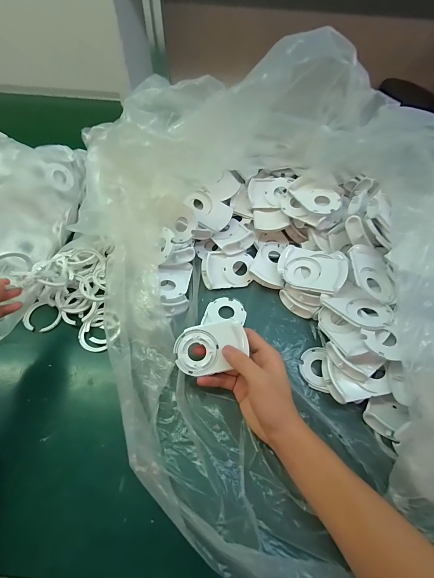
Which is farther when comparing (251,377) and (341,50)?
(341,50)

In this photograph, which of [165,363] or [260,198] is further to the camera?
[260,198]

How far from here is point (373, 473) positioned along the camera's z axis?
30.1cm

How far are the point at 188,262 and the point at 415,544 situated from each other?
390mm

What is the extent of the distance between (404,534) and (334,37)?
57.1 centimetres

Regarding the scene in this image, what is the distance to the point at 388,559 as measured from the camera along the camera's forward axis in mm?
235

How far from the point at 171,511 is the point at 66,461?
131 mm

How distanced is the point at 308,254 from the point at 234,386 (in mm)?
221

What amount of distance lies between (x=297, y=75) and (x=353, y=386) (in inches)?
16.34

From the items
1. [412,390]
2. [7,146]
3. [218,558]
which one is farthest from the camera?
[7,146]

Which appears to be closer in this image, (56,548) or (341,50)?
(56,548)

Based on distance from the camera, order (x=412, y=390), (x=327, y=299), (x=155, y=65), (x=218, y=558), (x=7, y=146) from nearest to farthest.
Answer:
(x=218, y=558), (x=412, y=390), (x=327, y=299), (x=7, y=146), (x=155, y=65)

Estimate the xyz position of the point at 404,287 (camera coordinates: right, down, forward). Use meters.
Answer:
(0.210, -0.001, 0.312)

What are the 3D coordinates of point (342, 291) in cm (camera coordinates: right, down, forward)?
(17.0, 0.4, 37.6)

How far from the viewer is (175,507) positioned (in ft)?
0.873

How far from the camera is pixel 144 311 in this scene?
35.7 cm

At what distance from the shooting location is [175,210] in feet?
1.442

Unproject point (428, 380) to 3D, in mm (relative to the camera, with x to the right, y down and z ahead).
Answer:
(214, 92, 281)

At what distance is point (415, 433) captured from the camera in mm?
286

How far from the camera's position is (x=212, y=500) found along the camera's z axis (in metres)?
0.280

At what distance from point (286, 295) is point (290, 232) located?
0.129 m

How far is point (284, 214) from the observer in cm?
45.6

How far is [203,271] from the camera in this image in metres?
0.427
